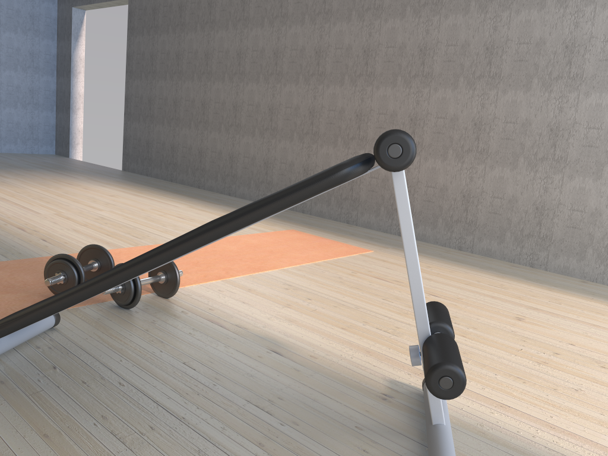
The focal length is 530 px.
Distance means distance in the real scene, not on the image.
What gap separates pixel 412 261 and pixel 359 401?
19.2 inches

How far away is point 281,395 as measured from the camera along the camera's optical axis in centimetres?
146

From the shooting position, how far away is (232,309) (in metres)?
2.10

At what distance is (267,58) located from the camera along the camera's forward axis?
15.9 feet

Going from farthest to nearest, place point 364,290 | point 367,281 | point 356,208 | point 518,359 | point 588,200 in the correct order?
point 356,208 > point 588,200 > point 367,281 > point 364,290 > point 518,359

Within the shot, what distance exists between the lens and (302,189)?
110cm

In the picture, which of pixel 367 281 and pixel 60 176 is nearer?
pixel 367 281

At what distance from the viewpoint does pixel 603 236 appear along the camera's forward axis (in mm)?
3152

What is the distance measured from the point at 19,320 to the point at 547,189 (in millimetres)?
3077

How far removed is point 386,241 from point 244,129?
2062mm

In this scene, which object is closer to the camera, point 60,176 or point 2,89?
point 60,176

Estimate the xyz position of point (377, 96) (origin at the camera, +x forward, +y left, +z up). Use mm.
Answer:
(4116, -573, 1028)

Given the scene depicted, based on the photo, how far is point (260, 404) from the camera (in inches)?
55.3

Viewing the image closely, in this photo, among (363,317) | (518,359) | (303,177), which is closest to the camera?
(518,359)

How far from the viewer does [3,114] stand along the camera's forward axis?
723cm

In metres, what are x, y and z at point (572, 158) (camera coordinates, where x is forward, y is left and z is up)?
(3.23, -1.65, 0.43)

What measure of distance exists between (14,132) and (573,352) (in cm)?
761

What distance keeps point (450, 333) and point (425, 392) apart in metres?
0.26

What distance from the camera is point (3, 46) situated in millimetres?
7073

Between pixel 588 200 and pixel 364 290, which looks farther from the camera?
pixel 588 200

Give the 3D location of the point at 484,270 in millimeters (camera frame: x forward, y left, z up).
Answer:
(3223, -1103, -260)

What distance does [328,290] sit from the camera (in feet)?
8.15

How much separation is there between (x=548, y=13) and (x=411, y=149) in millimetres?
2864
